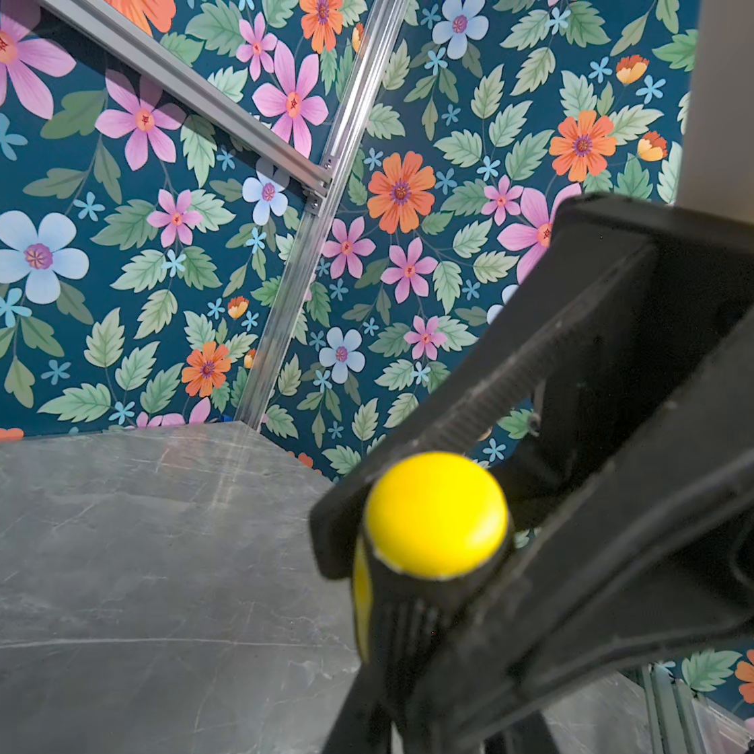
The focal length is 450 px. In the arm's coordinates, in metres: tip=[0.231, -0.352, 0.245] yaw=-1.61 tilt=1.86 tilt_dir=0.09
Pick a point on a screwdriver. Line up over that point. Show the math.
Screwdriver: at (435, 516)
Spot straight below the gripper: (439, 669)
Gap right in the picture ≈ -0.016 m
Gap up in the picture ≈ -0.026 m (as if seen from straight overhead; perspective puts the point's pixel above the landing spot)
Picture right, in the arm's axes = (cos(yaw), sin(yaw)) = (cos(-1.61), sin(-1.61)) = (-0.039, -0.999)
Picture up, in the arm's axes = (-sin(yaw), cos(yaw)) = (0.999, -0.039)
Move = gap right * picture right + gap up * picture up = -0.016 * (-0.039, -0.999) + (-0.026) * (0.999, -0.039) = (-0.025, 0.017) m
Target = tip + move = (0.231, -0.352) + (-0.025, 0.017) = (0.206, -0.335) m
Length of the move = sqrt((-0.025)^2 + 0.017^2) = 0.030 m
Lined up to begin with (within 0.02 m)? 0.030 >= 0.02, so no
